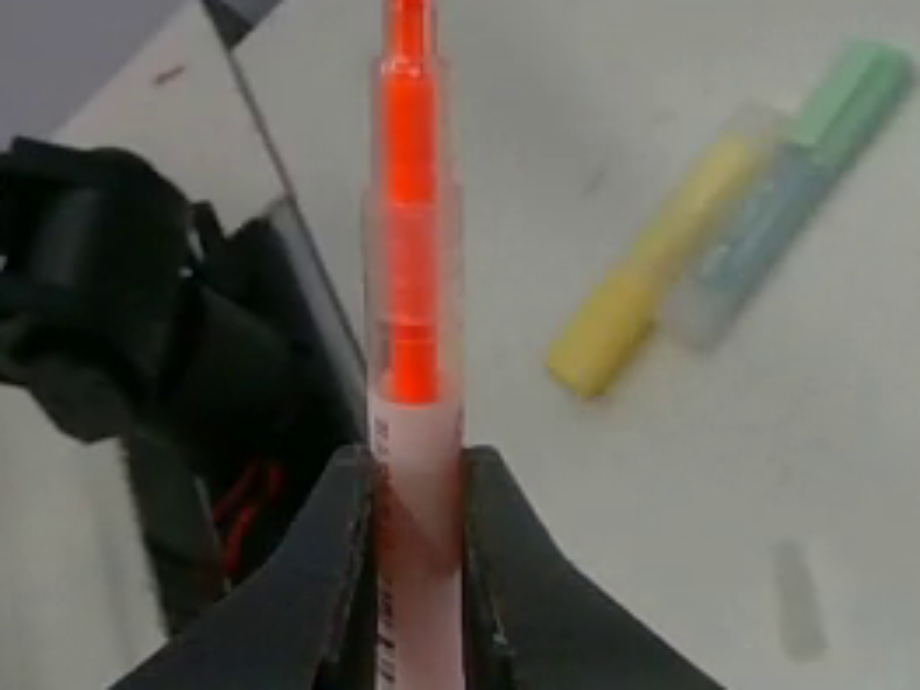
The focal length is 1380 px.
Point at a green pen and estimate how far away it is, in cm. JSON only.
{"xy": [872, 78], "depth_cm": 44.4}
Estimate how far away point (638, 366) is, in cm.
46.3
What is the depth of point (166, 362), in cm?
49.1
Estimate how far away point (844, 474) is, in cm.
39.8
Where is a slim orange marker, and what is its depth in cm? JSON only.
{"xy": [414, 187], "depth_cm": 13.1}
